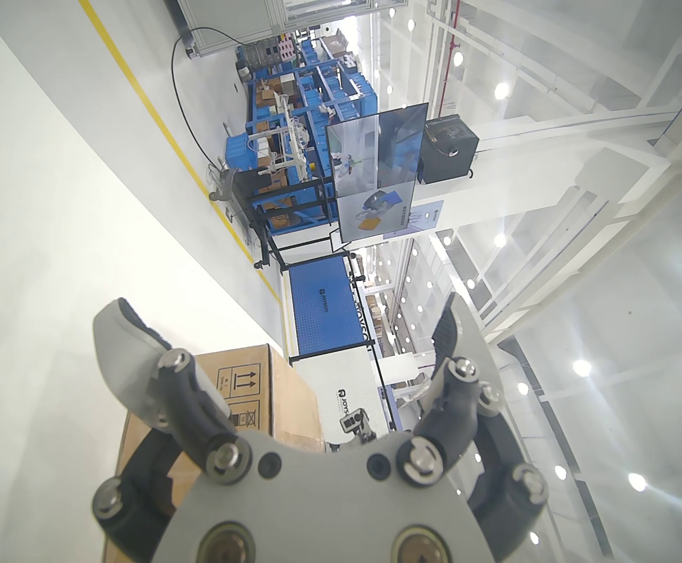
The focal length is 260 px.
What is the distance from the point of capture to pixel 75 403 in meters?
0.21

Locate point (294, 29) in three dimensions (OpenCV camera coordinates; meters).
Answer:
(-0.289, -2.370, 2.221)

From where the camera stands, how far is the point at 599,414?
11.374ft

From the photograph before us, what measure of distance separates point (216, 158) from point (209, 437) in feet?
9.35

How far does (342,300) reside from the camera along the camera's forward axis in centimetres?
369.5

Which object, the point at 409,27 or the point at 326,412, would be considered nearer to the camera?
the point at 326,412

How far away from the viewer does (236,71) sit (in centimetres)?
390.7

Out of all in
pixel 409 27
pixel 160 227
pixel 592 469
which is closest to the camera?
pixel 160 227

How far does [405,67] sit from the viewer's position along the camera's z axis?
15.248 feet

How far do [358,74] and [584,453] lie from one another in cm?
704.4

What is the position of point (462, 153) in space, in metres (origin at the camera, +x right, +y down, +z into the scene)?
(1.690, -1.641, 3.078)

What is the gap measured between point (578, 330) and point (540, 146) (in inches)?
111.65

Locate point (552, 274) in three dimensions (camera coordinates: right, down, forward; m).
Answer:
(3.498, -0.181, 3.779)

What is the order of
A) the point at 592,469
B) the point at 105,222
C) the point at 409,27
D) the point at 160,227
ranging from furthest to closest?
the point at 409,27
the point at 592,469
the point at 160,227
the point at 105,222

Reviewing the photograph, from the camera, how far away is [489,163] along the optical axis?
327.2 centimetres

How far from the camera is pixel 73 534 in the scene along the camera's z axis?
177 millimetres

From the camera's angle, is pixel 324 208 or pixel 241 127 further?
pixel 241 127

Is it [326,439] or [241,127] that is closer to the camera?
[326,439]

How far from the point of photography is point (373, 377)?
3101 millimetres

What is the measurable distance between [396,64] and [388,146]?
4063 mm

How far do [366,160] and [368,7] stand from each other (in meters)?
1.45

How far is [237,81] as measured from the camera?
3.82m

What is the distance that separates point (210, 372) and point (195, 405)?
0.780 ft
